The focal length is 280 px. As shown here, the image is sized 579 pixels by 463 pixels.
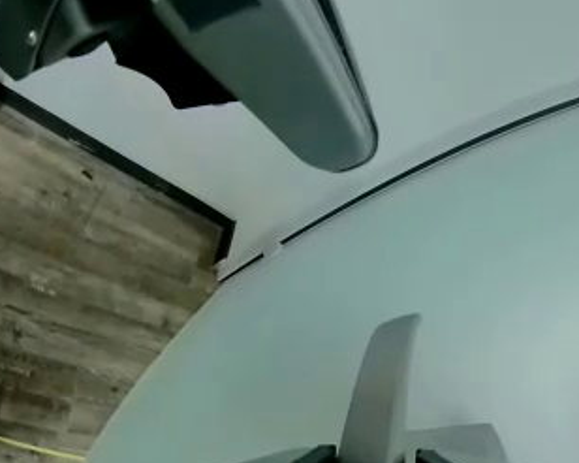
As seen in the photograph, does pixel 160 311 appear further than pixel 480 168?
Yes

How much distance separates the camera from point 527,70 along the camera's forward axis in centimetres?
48.0

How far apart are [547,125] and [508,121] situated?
0.294 feet

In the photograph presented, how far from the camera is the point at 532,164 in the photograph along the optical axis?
1.454 feet

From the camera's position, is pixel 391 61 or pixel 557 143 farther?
pixel 391 61

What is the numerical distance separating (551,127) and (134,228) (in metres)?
1.26

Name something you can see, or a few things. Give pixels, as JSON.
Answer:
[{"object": "flat lever", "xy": [380, 405]}]

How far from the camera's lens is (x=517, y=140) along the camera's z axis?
0.50 meters

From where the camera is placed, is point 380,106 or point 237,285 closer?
point 380,106

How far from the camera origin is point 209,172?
1071 mm

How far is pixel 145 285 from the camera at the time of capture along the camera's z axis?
1.00 meters

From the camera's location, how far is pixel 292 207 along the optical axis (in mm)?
1004

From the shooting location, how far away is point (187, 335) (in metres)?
1.01

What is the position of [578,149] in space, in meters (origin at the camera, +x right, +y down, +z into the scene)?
(0.523, -0.206, 0.381)

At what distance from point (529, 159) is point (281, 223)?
2.442 feet

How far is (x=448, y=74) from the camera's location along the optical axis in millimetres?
567

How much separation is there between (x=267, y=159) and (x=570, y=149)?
0.81 meters

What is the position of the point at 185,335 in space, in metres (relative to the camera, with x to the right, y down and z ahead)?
(-0.394, 0.356, 1.010)
